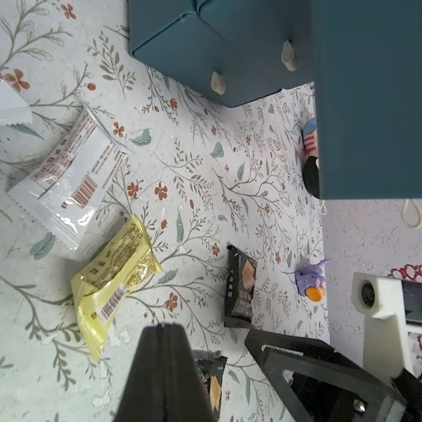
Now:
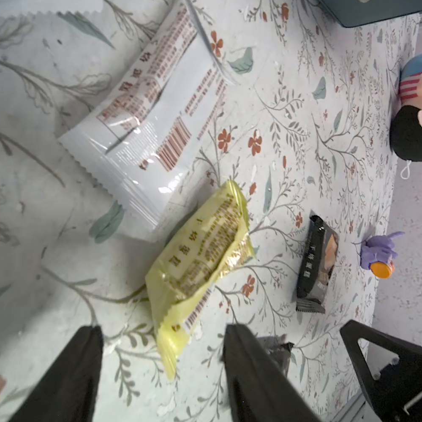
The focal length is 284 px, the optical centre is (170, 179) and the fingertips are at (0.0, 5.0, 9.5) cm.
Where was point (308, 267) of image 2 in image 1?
[230, 288]
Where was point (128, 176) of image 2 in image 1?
[54, 213]
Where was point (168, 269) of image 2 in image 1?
[87, 275]
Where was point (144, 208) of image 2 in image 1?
[68, 234]
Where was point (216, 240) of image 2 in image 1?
[122, 253]
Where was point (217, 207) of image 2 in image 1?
[124, 233]
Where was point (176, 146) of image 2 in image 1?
[87, 192]
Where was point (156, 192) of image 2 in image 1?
[75, 224]
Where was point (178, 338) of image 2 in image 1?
[98, 326]
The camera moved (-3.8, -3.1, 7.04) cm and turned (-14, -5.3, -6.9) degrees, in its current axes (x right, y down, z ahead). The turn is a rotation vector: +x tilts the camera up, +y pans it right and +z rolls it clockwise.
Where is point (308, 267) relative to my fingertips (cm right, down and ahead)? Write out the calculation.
Same point in image 1: (230, 288)
Lens distortion: small
Corrected for the turn = (230, 288) rotated by (14, 5.3, 6.9) degrees = (244, 223)
Disparity in x = 244 - 308 = -64 px
Pixels from centre = 244 - 170 = 74 px
Depth = (focal length * move right - pixels from centre * move ahead) / disparity = (284 * (-3.8) - 74 * 7.04) / (-64) = (-1079.2 - 520.96) / (-64) = -1600.16 / (-64) = 25.0 cm
Right of the camera ~ 12.3 cm
Down from the camera ~ 7.3 cm
From the fingertips = (right, down, depth) - fingertips = (12.3, 7.3, 25.0) - (0.0, 5.0, 9.5) = (12.3, 2.3, 15.5) cm
Between the fingers? no
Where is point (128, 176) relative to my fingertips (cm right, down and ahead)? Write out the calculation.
Same point in image 1: (54, 213)
Lens distortion: small, but non-square pixels can throw off triangulation
Depth by eye ~ 11.1 cm
Right of the camera = (x - centre x) * depth / focal length = (128 - 170) * 11.1 / 284 = -1.6 cm
Down from the camera = (y - centre y) * depth / focal length = (176 - 179) * 11.1 / 284 = -0.1 cm
From the fingertips = (right, down, depth) - fingertips = (-1.6, -0.1, 11.1) - (0.0, 5.0, 9.5) = (-1.6, -5.1, 1.6) cm
Between the fingers? no
